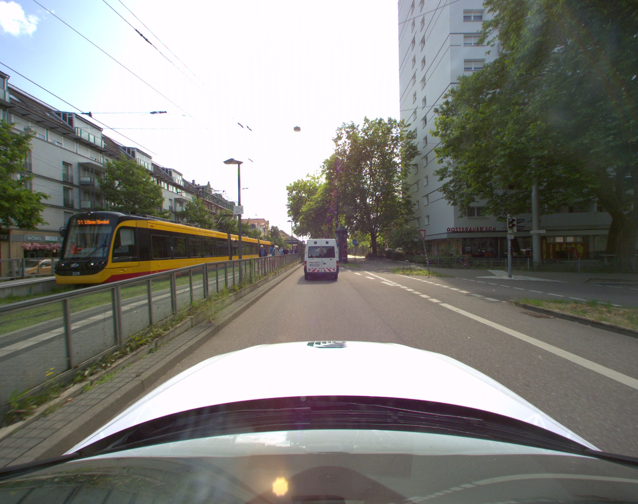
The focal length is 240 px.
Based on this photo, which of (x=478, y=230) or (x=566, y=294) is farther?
(x=478, y=230)

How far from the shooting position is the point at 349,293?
8803mm

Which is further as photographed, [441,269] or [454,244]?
[454,244]

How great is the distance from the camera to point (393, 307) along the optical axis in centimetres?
669

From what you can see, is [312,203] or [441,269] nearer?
[441,269]

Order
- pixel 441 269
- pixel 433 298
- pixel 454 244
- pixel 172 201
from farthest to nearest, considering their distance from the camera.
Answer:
1. pixel 172 201
2. pixel 454 244
3. pixel 441 269
4. pixel 433 298

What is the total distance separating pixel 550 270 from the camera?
16.7 m

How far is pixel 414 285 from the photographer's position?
36.3ft

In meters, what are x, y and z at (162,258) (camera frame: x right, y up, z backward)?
(-8.65, -0.42, -12.80)

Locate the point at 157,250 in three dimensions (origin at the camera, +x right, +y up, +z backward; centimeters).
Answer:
(-883, -2, -1271)

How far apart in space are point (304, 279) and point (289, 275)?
2537mm

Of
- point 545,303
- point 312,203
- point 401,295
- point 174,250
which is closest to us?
point 545,303

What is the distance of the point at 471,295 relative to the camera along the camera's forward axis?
8355 mm

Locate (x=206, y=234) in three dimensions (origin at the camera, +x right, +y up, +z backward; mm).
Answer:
(-8809, 1190, -17963)

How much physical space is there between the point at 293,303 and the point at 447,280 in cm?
908

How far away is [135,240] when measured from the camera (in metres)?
11.3

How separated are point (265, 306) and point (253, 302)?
0.55m

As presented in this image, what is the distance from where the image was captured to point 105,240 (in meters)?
12.0

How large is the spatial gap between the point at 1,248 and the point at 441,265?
38.8 meters

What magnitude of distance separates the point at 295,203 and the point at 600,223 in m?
42.9

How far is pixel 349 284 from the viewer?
1153 cm

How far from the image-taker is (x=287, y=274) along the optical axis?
53.1 feet

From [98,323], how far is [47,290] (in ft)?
30.5
